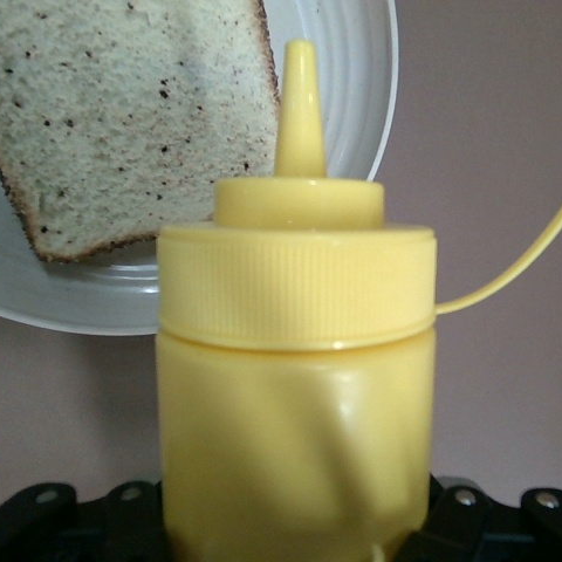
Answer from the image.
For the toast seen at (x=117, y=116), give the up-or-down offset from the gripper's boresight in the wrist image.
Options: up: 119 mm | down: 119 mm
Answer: up: 119 mm
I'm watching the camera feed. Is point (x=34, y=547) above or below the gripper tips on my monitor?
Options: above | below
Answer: below
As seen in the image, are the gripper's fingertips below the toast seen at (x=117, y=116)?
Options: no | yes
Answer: yes
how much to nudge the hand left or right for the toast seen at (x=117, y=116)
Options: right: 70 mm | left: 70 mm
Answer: left: 70 mm
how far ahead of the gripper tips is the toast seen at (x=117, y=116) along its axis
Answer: 12 mm.
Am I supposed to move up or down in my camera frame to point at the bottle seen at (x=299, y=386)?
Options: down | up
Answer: up
